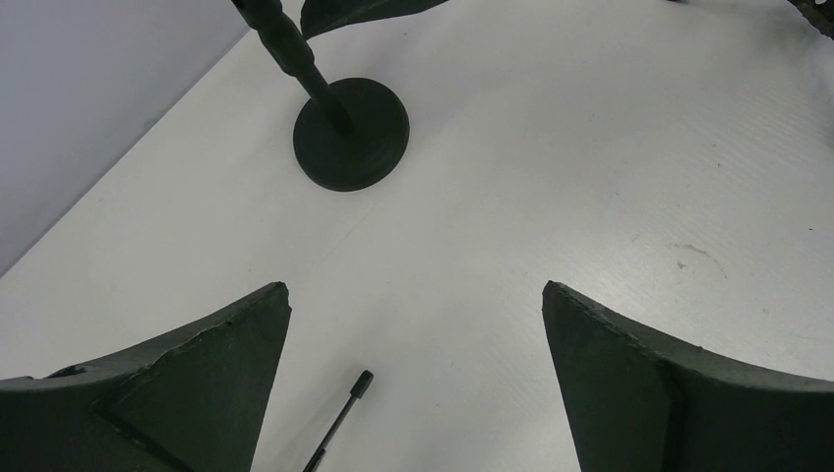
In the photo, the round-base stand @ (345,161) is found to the left of the gripper.
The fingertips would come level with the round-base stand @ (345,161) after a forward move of 21.5cm.
